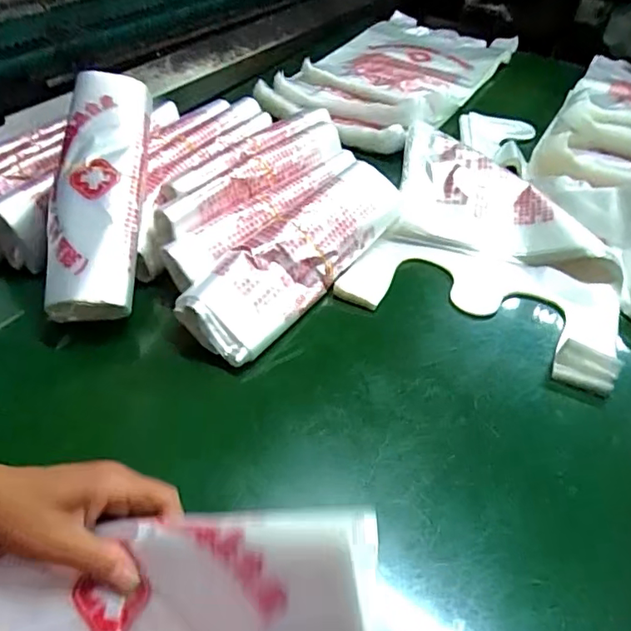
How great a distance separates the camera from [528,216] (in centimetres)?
68.3

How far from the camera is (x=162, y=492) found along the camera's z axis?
13.35 inches

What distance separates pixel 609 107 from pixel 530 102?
0.327 meters

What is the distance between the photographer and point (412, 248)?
26.49 inches

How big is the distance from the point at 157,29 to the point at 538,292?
2.374ft

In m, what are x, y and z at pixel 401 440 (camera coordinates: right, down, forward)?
(0.076, 0.111, 0.478)

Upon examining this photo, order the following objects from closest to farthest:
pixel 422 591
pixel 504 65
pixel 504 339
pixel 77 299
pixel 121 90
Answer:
pixel 422 591 < pixel 77 299 < pixel 504 339 < pixel 121 90 < pixel 504 65

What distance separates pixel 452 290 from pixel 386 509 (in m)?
0.279

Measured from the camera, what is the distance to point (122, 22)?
2.609 feet

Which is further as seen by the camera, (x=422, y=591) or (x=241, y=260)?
(x=241, y=260)

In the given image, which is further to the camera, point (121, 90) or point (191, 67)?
point (191, 67)

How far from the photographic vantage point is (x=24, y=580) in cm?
33.3

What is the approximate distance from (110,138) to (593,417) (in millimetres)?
580

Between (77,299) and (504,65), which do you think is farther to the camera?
(504,65)

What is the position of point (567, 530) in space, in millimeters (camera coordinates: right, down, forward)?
(199, 170, 427)

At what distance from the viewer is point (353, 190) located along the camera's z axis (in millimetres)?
652

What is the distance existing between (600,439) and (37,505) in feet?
1.498

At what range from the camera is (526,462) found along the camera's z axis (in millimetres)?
470

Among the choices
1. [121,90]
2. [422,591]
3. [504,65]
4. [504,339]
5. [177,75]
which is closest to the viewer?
[422,591]

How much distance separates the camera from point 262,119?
75.3cm

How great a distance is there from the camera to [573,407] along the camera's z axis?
516 mm

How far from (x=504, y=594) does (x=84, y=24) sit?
2.699 feet

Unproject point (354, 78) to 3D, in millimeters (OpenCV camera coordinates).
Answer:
(70, -425, 971)
